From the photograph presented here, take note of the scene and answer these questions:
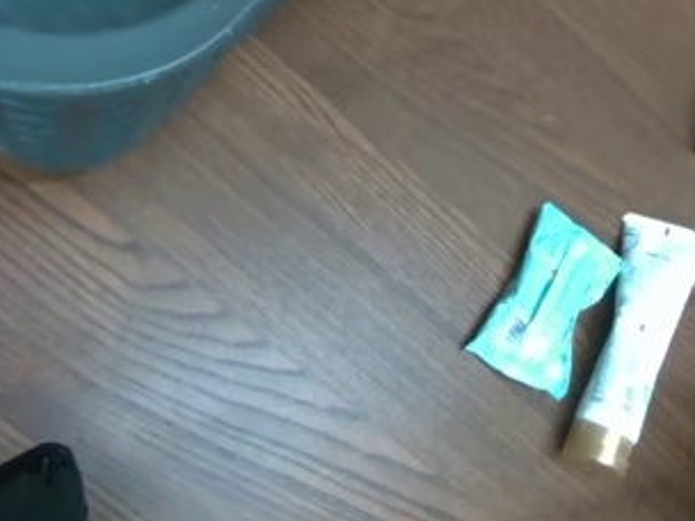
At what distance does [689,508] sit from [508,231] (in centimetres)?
26.7

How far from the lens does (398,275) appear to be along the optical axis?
0.526 meters

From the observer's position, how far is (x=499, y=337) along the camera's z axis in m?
0.519

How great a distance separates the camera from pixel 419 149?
545 mm

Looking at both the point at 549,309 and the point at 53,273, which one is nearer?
the point at 53,273

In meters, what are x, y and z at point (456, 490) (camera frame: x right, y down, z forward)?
(0.076, 0.158, 0.513)

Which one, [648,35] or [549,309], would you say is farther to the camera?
[648,35]

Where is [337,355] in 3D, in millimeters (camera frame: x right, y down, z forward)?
(-5, 63, 504)

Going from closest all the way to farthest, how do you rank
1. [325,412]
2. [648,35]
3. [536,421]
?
[325,412], [536,421], [648,35]

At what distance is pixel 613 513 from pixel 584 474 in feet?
0.129

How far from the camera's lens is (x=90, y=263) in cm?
47.0

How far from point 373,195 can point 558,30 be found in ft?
0.758

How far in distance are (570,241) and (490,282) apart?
0.225 ft

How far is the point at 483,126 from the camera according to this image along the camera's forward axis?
0.567m

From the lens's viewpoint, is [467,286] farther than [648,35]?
No

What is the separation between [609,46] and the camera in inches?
24.38

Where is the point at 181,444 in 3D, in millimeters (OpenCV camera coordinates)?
(-96, 110, 470)

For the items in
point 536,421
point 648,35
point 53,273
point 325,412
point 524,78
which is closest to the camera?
point 53,273

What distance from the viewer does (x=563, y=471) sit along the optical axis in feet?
1.770

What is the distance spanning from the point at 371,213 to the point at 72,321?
0.199m

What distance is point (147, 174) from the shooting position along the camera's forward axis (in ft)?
1.595

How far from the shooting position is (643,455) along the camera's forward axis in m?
0.562

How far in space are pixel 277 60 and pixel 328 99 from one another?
0.043 meters
